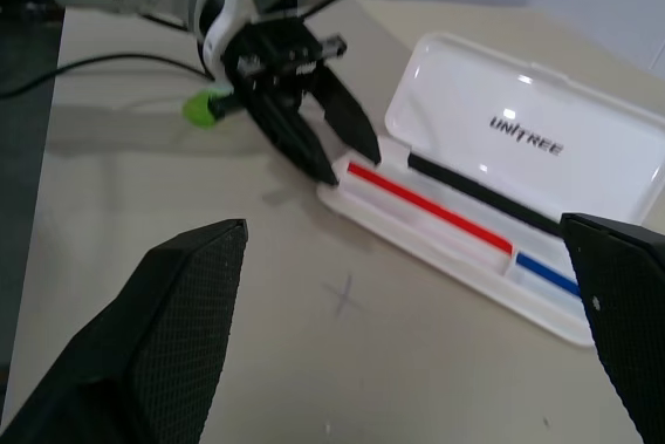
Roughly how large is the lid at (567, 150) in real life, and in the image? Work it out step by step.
Actual size ≈ 20.2 cm
Edges: (402, 78), (659, 190)
Apparent size = √((659 - 402)² + (190 - 78)²) = 280 px
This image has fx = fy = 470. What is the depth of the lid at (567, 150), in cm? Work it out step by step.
Distance = focal length × actual size / apparent size = 470 × 20.2 / 280 = 33.9 cm
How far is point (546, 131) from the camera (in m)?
0.34
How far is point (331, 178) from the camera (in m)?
0.29
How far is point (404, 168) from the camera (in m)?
0.37
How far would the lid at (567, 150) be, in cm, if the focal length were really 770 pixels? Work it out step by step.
Distance = focal length × actual size / apparent size = 770 × 20.2 / 280 = 55.5 cm
